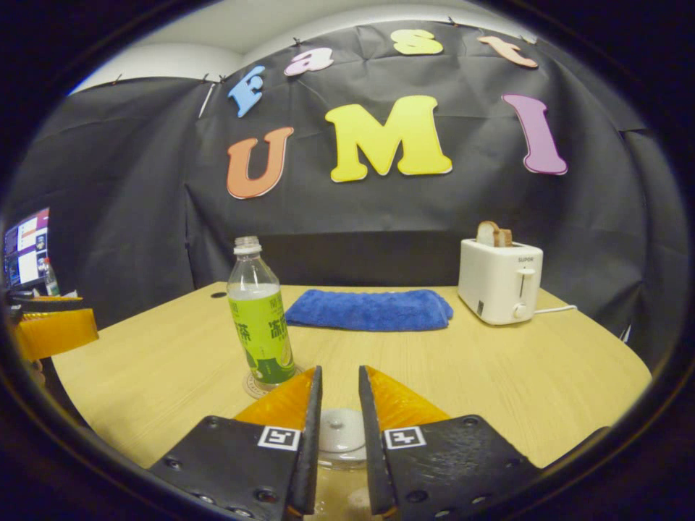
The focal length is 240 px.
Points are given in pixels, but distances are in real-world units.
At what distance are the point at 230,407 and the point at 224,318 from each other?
329 millimetres

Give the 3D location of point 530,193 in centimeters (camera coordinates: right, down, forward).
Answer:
(50.0, -21.1, 46.0)

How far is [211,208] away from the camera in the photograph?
84.4cm

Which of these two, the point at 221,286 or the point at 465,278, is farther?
the point at 221,286

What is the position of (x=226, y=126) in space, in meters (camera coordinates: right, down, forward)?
(-0.570, -0.733, 0.820)

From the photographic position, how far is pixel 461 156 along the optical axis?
1.730ft

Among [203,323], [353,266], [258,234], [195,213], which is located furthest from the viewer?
[195,213]

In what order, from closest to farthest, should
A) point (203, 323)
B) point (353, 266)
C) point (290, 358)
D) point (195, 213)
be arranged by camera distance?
point (290, 358), point (203, 323), point (353, 266), point (195, 213)

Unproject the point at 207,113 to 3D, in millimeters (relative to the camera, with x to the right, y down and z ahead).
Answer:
(-748, -911, 830)

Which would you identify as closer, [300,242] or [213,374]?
[213,374]

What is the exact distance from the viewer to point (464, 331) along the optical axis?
0.37 metres

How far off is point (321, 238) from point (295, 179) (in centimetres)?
25.4

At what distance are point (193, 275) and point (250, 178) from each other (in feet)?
1.93

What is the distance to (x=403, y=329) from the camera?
40.4 centimetres

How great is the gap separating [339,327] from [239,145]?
0.92 metres

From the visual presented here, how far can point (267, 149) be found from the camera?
2.473 feet

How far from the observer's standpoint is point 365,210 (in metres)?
0.66

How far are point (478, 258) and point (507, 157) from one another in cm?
35.6

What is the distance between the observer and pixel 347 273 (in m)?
0.71

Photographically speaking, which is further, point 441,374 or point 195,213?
point 195,213

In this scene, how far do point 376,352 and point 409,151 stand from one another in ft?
1.95

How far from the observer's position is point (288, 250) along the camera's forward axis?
2.487 ft

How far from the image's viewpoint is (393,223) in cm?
63.2
